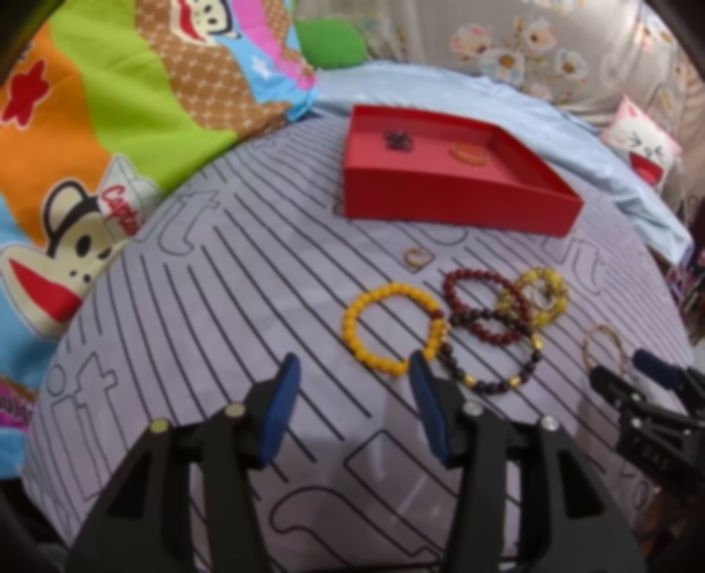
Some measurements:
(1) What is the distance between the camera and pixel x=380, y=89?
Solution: Roughly 47.9 centimeters from the viewpoint.
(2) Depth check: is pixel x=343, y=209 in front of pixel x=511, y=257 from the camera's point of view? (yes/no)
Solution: No
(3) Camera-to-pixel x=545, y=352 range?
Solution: Maybe 14.9 centimeters.
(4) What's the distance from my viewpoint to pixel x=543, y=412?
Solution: About 12.3 centimeters from the camera.
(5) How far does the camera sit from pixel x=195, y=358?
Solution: Pixel x=195, y=358 sits about 14.4 centimeters away.
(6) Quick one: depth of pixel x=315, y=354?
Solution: Its depth is about 15.2 centimeters.
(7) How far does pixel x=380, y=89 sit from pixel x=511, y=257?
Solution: Estimated: 49.8 centimeters.
